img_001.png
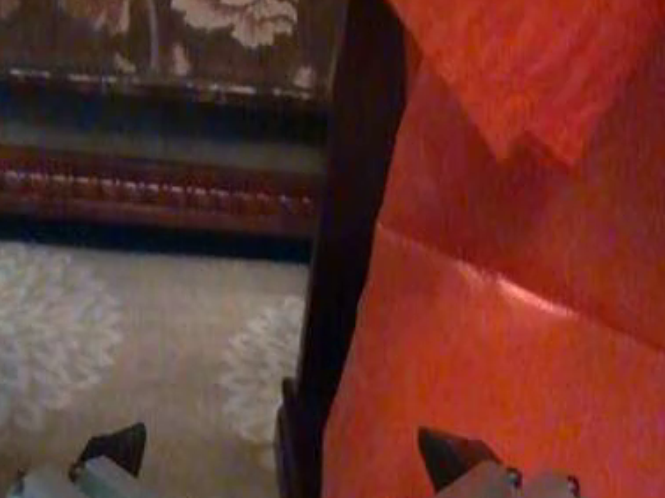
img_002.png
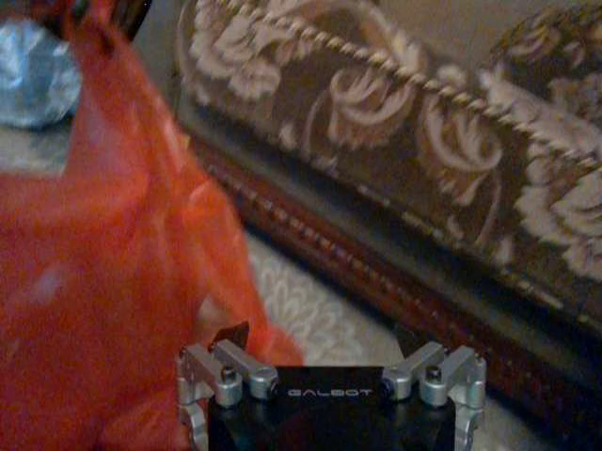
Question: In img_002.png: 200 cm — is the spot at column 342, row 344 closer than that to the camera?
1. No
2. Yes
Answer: 2

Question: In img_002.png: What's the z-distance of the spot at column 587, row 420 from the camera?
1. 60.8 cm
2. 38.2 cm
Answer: 1

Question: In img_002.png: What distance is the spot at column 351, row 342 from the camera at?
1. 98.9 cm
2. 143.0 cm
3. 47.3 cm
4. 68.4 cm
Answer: 4

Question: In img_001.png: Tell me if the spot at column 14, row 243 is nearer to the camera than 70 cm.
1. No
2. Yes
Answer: 1

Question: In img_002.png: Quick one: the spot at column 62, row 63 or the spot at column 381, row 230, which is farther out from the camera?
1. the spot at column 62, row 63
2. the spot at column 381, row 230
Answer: 1

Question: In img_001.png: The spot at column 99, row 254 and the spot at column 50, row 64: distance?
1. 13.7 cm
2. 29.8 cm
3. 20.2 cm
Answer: 2

